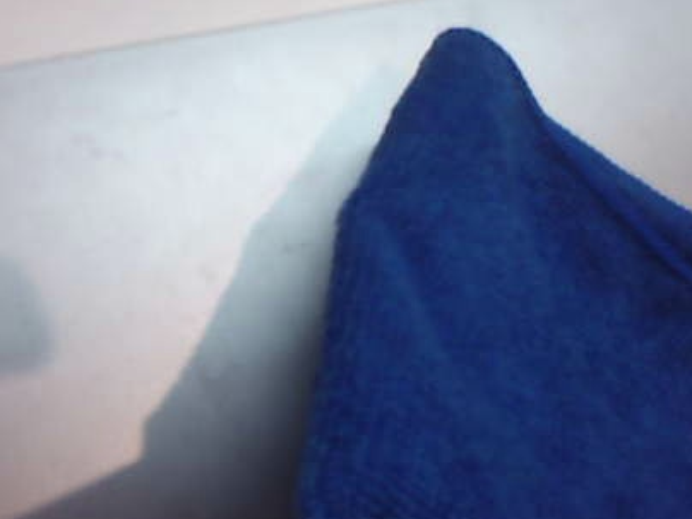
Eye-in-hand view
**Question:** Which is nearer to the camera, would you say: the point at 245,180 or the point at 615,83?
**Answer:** The point at 245,180

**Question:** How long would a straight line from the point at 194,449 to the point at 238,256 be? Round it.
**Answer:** 5 cm

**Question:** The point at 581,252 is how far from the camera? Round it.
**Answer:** 18 cm

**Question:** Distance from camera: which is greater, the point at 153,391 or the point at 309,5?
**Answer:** The point at 309,5

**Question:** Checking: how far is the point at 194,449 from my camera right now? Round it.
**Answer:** 18 cm

